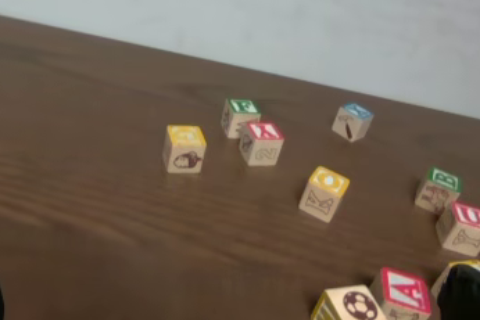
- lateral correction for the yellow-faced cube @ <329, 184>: right
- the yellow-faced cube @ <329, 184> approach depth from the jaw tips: 24.4 cm
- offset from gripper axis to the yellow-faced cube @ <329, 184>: right by 9.2 cm; down by 13.0 cm
